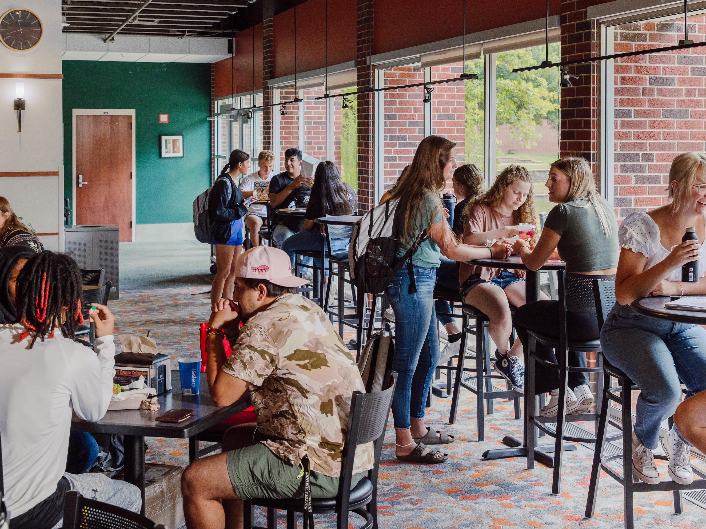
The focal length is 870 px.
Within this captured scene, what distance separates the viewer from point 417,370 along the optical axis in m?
4.23

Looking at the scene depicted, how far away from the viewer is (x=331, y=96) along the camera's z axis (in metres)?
8.35

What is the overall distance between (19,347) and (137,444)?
55 centimetres

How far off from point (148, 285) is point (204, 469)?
8036 millimetres

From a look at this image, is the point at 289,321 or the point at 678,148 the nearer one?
the point at 289,321

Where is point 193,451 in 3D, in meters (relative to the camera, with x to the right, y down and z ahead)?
(-0.63, 0.74, 3.45)

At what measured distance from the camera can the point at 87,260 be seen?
9.04 m

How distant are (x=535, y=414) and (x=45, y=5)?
21.6 ft

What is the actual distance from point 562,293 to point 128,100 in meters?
13.3

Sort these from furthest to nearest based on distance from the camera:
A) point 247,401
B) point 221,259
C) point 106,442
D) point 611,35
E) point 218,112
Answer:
point 218,112
point 221,259
point 611,35
point 106,442
point 247,401

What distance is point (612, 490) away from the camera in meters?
3.84

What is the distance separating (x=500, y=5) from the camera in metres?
6.33

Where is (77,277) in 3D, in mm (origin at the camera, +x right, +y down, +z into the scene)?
(-795, 36, 2514)

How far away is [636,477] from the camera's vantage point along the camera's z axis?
339 cm

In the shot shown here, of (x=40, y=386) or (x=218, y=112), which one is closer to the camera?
(x=40, y=386)

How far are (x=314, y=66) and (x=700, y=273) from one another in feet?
24.2

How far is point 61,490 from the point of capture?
2.37m

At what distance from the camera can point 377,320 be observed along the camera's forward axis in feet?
24.9

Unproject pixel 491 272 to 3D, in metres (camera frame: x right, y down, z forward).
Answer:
(0.80, 0.05, 4.95)

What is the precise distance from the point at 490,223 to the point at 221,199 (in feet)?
10.6

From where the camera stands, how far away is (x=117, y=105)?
1557 cm

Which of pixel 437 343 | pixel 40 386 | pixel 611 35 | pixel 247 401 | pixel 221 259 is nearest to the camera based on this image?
pixel 40 386

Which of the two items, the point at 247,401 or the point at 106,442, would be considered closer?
the point at 247,401
